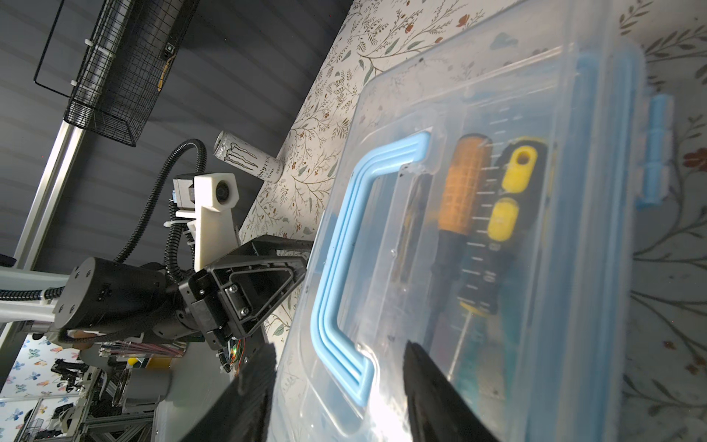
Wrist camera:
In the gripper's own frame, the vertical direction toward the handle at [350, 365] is down.
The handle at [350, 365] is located 4.9 cm from the end effector's fingertips.
